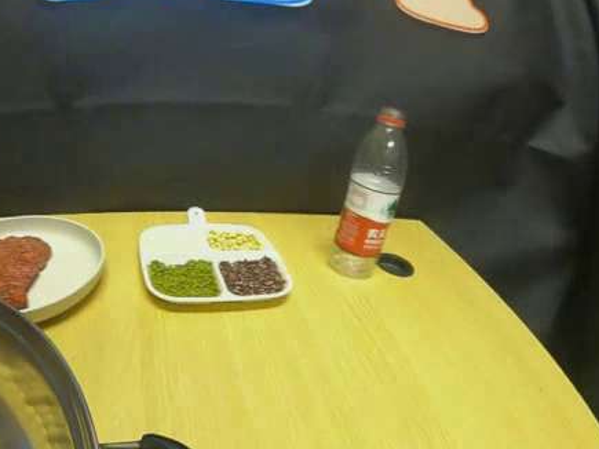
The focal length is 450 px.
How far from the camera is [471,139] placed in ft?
2.32

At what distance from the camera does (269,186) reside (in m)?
0.66

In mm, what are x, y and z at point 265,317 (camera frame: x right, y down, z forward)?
(-34, 107, 442)

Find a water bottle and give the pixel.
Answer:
[369,194]

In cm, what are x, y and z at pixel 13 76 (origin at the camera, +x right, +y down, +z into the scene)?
(-34.0, -24.4, 46.4)

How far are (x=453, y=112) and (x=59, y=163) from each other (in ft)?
1.99

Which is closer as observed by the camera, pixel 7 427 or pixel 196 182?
pixel 7 427

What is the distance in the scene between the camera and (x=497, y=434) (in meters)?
0.35

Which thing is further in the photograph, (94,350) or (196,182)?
(196,182)

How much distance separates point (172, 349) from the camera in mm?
371

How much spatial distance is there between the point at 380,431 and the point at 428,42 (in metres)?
0.60

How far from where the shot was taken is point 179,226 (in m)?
0.56

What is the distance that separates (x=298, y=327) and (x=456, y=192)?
45.5cm

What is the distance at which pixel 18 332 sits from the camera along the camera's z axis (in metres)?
0.16

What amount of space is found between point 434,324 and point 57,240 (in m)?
0.47

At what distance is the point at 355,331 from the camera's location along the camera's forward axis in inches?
17.75

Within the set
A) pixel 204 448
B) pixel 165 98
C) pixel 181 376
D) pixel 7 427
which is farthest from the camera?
pixel 165 98

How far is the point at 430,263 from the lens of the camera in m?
0.63
